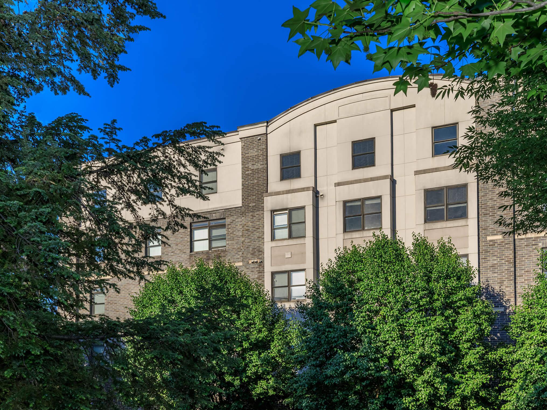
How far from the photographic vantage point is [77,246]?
11.5 meters

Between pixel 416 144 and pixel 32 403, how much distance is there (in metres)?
21.6

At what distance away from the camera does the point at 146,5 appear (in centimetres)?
1358

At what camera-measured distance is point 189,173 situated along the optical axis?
15.4 m

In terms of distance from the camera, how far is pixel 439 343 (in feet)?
68.8

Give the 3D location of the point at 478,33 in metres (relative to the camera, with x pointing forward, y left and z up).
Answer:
(4.85, -1.68, 1.40)

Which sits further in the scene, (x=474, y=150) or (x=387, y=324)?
(x=387, y=324)

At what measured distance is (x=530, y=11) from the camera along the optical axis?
14.3 feet

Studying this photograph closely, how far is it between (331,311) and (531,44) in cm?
1860

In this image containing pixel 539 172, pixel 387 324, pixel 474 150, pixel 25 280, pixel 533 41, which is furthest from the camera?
pixel 387 324

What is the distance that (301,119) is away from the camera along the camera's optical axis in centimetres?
3068

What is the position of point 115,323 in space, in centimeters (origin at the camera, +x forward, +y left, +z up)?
(1164, 305, -229)

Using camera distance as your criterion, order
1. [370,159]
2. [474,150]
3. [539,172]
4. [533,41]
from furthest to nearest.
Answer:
[370,159], [474,150], [539,172], [533,41]

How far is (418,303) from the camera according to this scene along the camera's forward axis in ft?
72.3

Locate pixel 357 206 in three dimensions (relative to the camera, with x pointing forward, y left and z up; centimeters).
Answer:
(2837, -399, -5)

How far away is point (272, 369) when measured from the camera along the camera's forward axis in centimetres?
2533

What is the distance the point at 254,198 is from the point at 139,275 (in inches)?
691

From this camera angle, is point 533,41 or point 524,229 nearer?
point 533,41

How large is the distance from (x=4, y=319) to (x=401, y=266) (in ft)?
52.9

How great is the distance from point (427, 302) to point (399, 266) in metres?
1.73

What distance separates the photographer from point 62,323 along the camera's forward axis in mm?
11326

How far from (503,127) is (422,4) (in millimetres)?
9810
